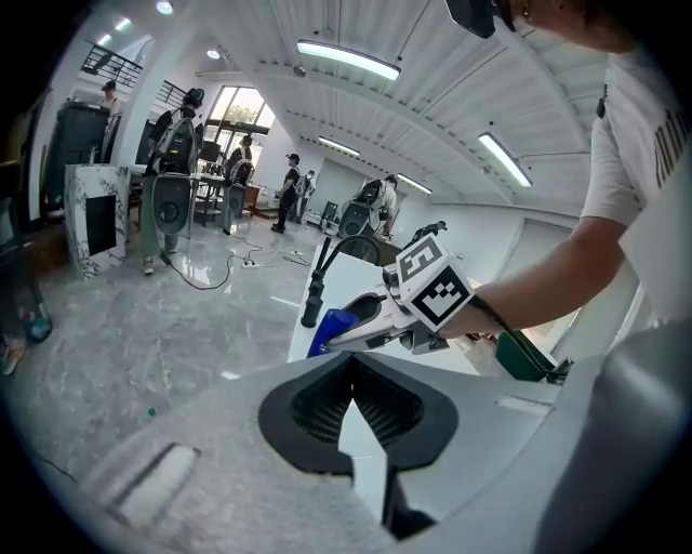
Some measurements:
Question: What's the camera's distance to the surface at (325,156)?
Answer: Approx. 4.14 m.

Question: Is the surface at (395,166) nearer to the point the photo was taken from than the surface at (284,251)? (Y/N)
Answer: N.

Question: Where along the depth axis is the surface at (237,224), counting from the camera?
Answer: Approx. 2.72 m.

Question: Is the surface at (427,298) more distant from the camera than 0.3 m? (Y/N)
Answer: N.

